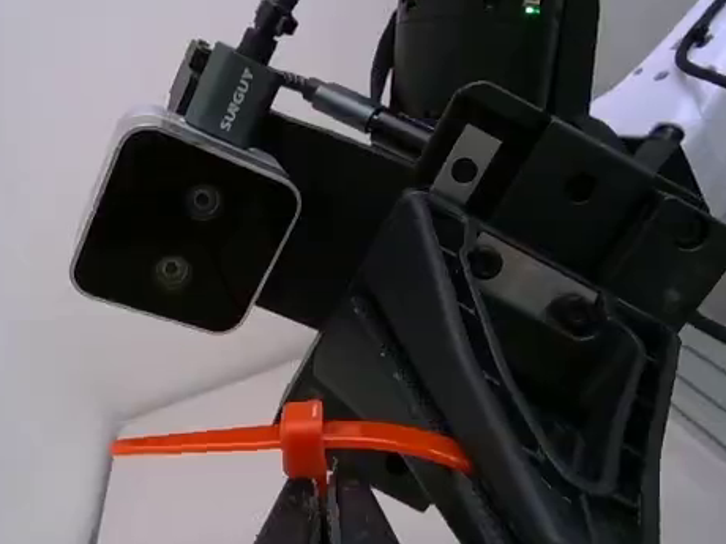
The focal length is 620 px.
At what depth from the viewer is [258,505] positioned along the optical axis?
0.716 meters

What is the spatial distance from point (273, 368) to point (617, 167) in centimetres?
88.4

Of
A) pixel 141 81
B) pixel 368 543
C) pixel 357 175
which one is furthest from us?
pixel 141 81

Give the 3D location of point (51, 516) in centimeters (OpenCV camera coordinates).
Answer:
(-36.0, 28.3, 68.3)

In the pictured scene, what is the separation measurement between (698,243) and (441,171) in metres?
0.057

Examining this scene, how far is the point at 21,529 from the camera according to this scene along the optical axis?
615mm

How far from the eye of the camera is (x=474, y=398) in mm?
90

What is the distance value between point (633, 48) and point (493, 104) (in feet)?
2.951

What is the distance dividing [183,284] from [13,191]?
2.594ft

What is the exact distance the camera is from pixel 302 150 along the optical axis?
0.149 metres

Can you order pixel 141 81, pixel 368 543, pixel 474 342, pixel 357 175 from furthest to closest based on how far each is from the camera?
pixel 141 81, pixel 357 175, pixel 474 342, pixel 368 543

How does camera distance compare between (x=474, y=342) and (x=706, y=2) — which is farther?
(x=706, y=2)

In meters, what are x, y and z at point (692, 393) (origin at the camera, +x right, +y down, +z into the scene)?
(0.343, 0.127, 0.664)

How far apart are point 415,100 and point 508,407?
0.487ft

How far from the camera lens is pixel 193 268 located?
0.136 meters

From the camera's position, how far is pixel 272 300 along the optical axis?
0.160 metres

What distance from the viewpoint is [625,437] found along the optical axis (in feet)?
0.338

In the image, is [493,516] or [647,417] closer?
[493,516]

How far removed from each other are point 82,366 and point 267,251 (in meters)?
0.887

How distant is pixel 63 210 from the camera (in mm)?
819

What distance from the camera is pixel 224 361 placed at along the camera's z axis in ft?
3.165

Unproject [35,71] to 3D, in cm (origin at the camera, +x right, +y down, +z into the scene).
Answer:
(-41.3, -25.3, 74.7)

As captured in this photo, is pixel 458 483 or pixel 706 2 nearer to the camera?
pixel 458 483
